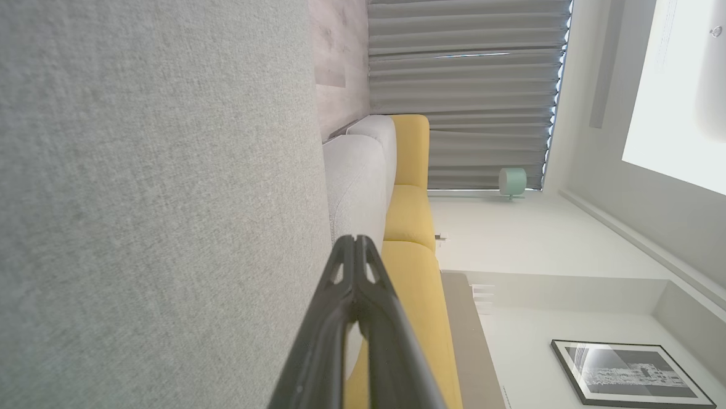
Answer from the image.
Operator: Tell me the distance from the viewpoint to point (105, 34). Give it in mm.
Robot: 107 mm
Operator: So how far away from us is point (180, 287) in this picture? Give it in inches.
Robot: 5.6 in
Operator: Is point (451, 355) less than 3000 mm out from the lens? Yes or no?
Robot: Yes
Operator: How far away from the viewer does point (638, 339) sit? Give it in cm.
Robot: 175.0 cm
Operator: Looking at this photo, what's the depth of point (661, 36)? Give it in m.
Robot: 2.432 m
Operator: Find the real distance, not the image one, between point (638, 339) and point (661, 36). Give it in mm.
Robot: 2398 mm
